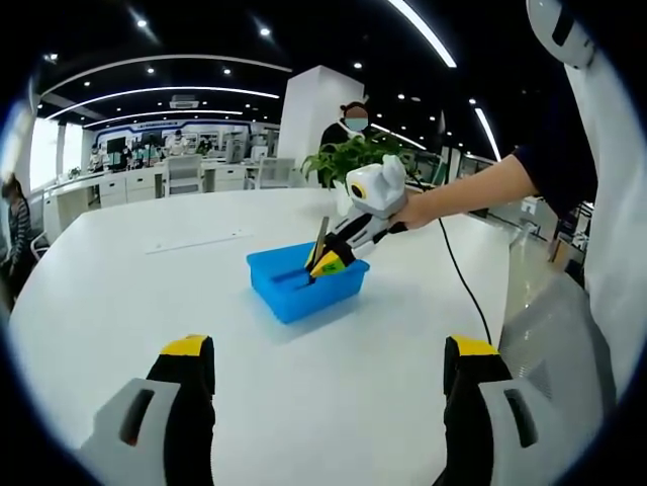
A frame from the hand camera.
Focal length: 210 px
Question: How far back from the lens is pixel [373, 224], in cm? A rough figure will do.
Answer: approximately 30 cm

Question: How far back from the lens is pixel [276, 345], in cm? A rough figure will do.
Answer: approximately 23 cm

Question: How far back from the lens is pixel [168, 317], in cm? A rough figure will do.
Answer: approximately 22 cm

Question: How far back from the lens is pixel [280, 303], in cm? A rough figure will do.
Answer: approximately 25 cm

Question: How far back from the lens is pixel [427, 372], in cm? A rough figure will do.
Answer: approximately 21 cm

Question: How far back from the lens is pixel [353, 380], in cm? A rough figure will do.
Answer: approximately 20 cm

